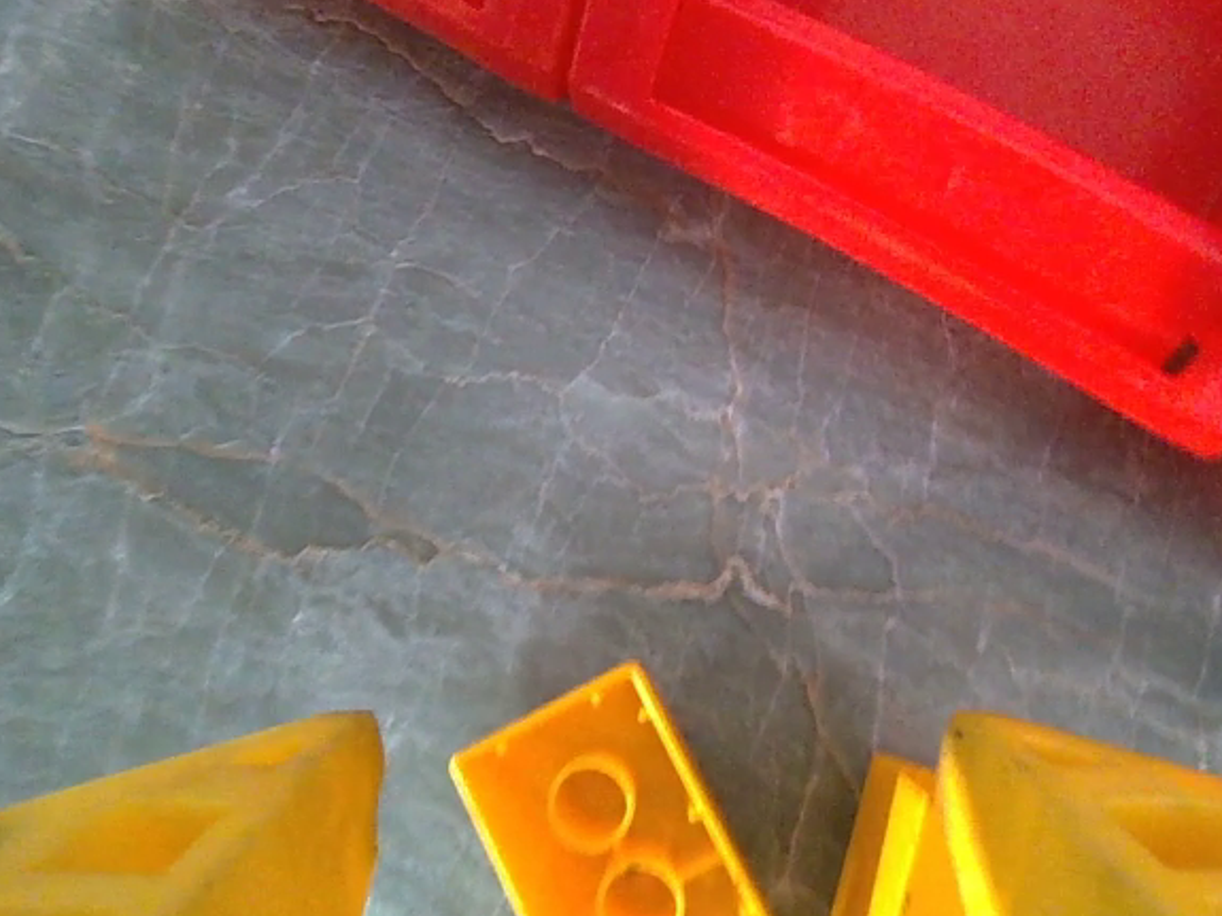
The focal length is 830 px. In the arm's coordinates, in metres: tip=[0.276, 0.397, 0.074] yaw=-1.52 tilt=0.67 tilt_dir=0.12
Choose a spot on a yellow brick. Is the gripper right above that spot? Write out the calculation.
Yellow brick: at (611, 840)
Spot straight below the gripper: (672, 719)
Gap right in the image ≈ -0.009 m
Gap up in the image ≈ -0.018 m
Image right, in the arm's axes = (cos(yaw), sin(yaw)) = (cos(-1.52), sin(-1.52)) = (0.051, -0.999)
Image up, in the arm's axes = (-sin(yaw), cos(yaw)) = (0.999, 0.051)
Move = gap right * image right + gap up * image up = -0.009 * (0.051, -0.999) + (-0.018) * (0.999, 0.051) = (-0.018, 0.008) m
Goal = tip + move = (0.276, 0.397) + (-0.018, 0.008) = (0.258, 0.405) m
Distance to move = sqrt((-0.018)^2 + 0.008^2) = 0.01970 m
Lined up (within 0.02 m)? 0.01970 < 0.02, so yes
